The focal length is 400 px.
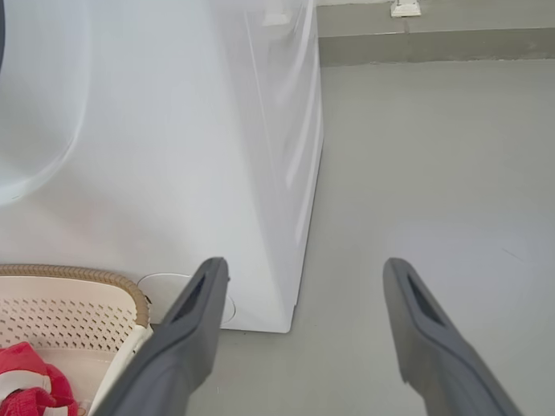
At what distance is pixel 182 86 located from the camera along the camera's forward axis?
25.8cm

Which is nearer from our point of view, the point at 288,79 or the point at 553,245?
the point at 288,79

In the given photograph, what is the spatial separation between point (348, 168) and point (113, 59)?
0.52 meters

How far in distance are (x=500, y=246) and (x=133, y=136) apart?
50.4cm

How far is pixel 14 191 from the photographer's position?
36.7 cm

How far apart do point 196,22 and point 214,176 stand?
0.357ft

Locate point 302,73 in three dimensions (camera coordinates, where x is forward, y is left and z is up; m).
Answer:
(0.523, -0.031, 0.172)

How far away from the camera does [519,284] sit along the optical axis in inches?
19.57

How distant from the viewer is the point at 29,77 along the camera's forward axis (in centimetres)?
29.6

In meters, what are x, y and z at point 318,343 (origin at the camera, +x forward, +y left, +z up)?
(0.474, -0.049, -0.167)

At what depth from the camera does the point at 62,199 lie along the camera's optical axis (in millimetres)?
353

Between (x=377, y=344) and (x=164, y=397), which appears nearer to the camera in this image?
(x=164, y=397)

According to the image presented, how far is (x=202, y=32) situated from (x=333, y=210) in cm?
45.0

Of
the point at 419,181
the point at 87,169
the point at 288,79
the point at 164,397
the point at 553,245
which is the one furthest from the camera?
the point at 419,181

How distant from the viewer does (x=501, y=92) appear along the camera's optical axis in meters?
0.86

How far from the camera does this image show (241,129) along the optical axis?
27.5 cm

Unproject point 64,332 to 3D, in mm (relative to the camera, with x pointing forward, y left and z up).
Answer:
(489, 267, -156)

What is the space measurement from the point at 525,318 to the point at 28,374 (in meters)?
0.57

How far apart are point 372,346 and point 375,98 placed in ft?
1.98

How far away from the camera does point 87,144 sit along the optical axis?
304 millimetres

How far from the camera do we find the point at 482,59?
37.91 inches

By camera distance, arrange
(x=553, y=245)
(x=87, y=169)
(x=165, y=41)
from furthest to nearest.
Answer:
1. (x=553, y=245)
2. (x=87, y=169)
3. (x=165, y=41)

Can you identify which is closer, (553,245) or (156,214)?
(156,214)
